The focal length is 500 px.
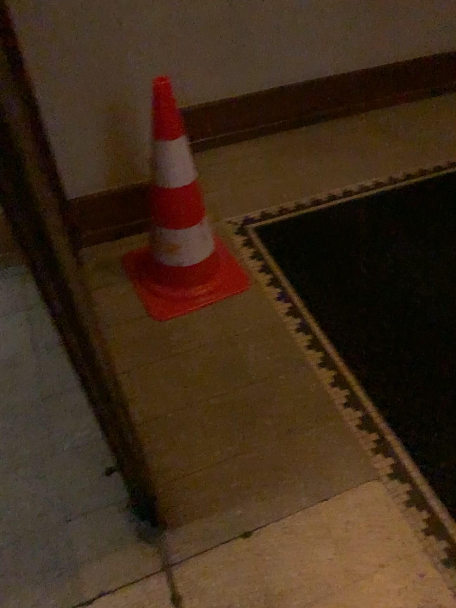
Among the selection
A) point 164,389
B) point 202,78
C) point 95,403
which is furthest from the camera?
point 202,78

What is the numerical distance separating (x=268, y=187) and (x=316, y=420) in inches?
46.5

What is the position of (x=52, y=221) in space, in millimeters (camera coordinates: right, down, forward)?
(-191, -84, 549)

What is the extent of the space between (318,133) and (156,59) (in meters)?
1.05

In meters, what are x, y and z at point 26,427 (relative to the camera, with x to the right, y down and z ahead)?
(-0.60, 0.39, 1.50)

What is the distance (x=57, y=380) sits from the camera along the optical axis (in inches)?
63.3

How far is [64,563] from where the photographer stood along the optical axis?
1249 mm

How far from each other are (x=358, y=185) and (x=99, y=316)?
1.32 m

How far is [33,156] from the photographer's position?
495 mm

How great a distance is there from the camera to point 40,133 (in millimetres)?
492

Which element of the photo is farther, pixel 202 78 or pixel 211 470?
pixel 202 78

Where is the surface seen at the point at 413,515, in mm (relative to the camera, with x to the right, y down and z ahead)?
(488, 570, 1315)

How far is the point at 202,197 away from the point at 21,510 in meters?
1.41

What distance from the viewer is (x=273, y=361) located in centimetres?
165

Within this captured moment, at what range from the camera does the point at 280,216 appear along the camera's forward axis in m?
2.16

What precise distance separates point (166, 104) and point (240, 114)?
1.11m

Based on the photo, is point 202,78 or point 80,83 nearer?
point 80,83

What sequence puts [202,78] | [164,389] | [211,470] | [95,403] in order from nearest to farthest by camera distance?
[95,403] → [211,470] → [164,389] → [202,78]

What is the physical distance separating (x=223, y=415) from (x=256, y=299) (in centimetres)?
49

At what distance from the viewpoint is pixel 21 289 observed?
188 cm

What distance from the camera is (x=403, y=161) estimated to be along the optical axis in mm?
2434

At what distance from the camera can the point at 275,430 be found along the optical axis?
4.87 ft

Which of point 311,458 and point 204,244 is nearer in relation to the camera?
point 311,458
